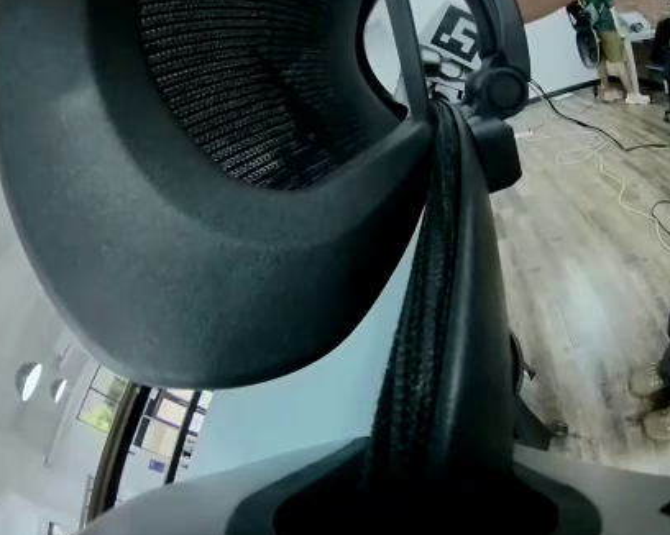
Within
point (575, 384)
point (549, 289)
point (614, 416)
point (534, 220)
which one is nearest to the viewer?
point (614, 416)

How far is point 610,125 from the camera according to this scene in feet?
5.047

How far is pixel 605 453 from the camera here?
0.379 m

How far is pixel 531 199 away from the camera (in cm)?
161.2

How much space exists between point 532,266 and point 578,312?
1.451ft

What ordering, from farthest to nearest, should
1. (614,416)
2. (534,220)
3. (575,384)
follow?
(534,220)
(575,384)
(614,416)

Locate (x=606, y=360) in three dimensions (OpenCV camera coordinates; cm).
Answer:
(113.0, 34.8, 59.1)

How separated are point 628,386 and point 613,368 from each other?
0.343ft

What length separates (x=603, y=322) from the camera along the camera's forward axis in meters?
0.698

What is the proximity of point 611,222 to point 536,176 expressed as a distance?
963mm

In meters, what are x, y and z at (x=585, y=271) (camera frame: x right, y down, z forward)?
(1.331, -0.050, 0.921)

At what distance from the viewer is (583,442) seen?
1.534 ft

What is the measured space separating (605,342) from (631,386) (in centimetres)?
24.3

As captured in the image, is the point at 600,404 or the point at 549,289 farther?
the point at 549,289

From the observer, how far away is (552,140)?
1989 mm

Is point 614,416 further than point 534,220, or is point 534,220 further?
point 534,220

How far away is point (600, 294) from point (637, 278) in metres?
0.245

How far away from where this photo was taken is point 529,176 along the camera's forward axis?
5.991ft

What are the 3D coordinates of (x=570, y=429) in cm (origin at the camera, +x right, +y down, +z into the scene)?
(89.0, 61.2, 53.9)

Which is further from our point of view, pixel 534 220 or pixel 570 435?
pixel 534 220

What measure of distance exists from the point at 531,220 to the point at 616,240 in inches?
24.98

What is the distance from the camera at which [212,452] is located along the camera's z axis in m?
0.783

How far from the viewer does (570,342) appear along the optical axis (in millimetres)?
767
